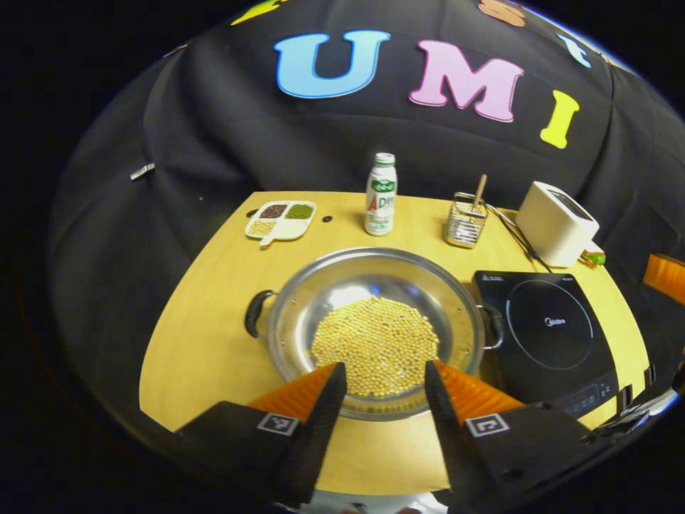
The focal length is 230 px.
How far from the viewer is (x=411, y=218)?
579mm

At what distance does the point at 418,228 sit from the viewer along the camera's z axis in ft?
1.779

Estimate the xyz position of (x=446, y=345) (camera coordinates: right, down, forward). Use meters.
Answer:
(0.148, 0.150, 0.290)

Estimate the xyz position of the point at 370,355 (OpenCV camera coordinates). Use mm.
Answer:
(35, 161, 299)

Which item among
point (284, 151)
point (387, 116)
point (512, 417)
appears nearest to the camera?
point (512, 417)

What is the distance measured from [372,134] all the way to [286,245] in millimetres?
456

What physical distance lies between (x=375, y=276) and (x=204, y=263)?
1.292ft

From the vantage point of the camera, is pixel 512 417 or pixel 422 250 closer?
pixel 512 417

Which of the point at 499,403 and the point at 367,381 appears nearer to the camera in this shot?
the point at 499,403

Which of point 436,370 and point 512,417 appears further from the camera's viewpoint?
point 436,370

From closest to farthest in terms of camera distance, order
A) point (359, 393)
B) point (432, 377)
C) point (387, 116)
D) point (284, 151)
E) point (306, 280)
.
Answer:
point (432, 377)
point (359, 393)
point (306, 280)
point (387, 116)
point (284, 151)

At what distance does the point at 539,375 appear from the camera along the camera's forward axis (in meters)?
0.184

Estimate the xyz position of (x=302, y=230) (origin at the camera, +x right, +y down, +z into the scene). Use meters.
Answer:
(-0.094, -0.070, 0.526)

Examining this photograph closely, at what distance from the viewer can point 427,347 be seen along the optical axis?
0.300 metres

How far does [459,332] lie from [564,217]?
391 millimetres

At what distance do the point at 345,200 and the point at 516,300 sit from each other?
0.542 meters

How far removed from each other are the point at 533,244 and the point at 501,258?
0.135 m

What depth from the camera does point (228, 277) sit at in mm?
434

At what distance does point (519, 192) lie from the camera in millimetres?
657

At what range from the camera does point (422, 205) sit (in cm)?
63.8

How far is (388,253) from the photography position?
1.199 feet

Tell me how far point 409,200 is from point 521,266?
39.3 centimetres

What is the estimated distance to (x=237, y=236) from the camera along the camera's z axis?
53.6 centimetres
